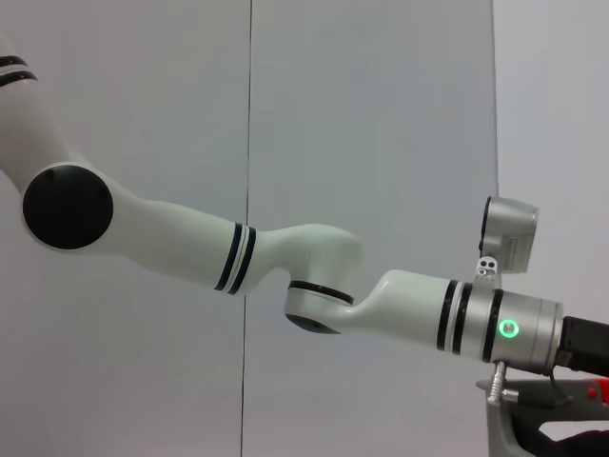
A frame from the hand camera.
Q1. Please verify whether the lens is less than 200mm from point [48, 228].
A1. no

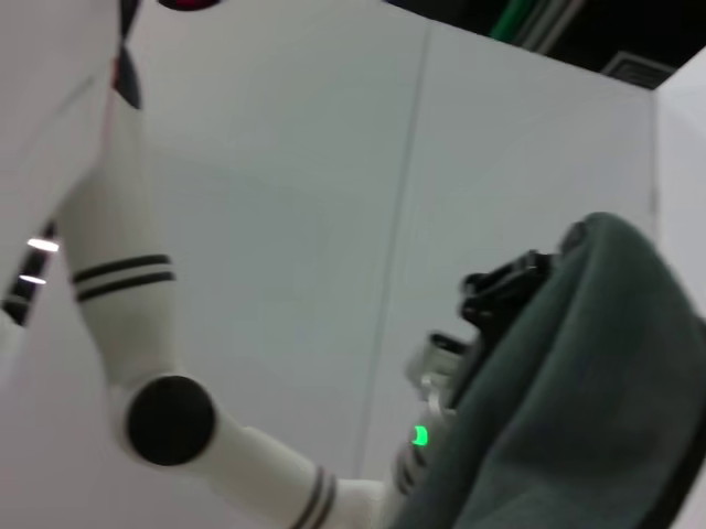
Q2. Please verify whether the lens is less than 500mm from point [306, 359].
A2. no

